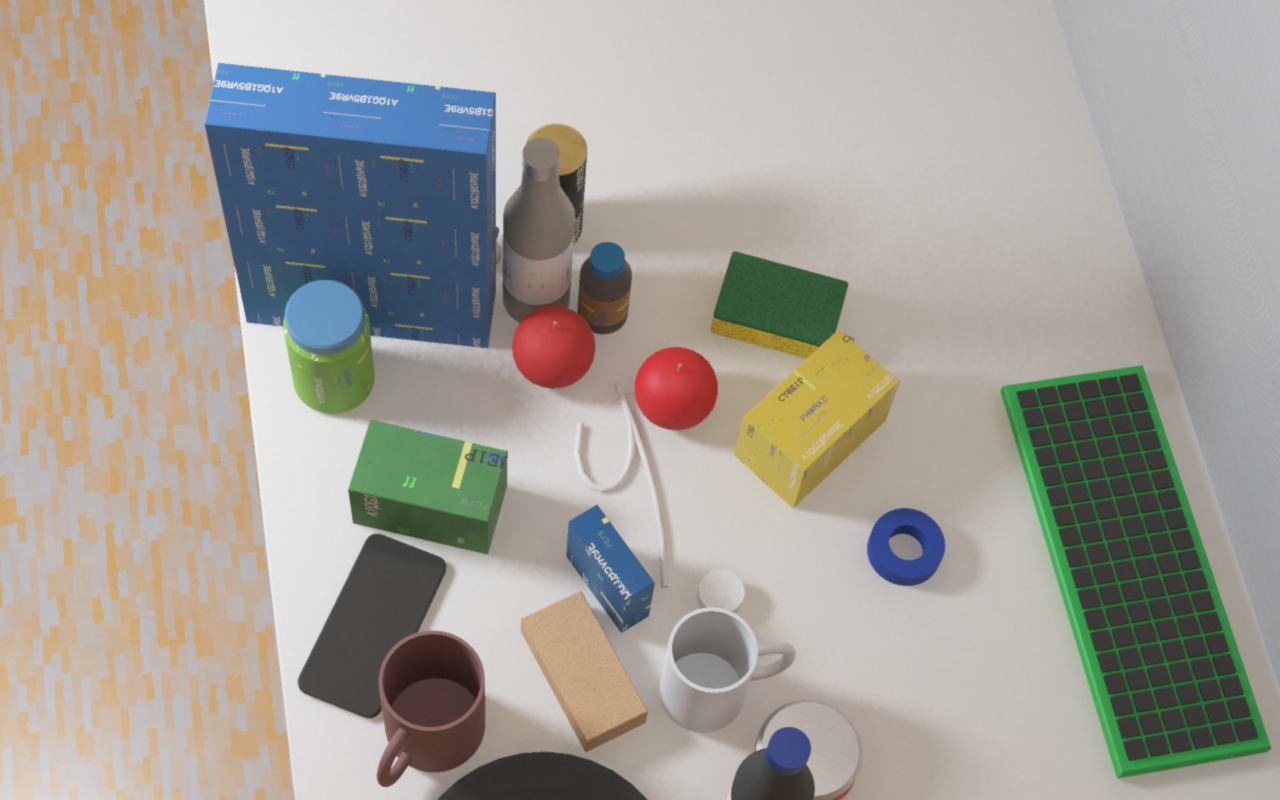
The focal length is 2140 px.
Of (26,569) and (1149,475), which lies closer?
(1149,475)

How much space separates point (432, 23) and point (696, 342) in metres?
0.419

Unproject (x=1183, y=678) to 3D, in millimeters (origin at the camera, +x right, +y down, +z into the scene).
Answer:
(447, 229, 1761)

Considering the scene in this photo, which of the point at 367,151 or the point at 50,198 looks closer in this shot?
the point at 367,151

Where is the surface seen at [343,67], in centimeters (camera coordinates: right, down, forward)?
(-27.8, -31.2, 200.8)

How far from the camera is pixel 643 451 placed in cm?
183.8

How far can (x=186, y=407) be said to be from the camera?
8.444 feet

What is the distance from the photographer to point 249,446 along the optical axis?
8.384 ft

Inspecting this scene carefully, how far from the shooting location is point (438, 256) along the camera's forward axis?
174.7 centimetres

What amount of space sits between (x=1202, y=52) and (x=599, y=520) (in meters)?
0.628

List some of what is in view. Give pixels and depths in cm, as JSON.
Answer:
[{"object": "mug", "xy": [714, 663], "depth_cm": 175.6}, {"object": "bottle", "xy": [605, 288], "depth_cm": 183.0}]

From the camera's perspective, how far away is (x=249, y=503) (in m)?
2.522

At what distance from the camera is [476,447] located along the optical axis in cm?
175.9

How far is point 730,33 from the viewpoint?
6.734 feet

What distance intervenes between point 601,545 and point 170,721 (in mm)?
871

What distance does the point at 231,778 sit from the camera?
2370mm

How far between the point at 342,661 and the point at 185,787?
0.715 m

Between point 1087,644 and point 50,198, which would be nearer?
point 1087,644
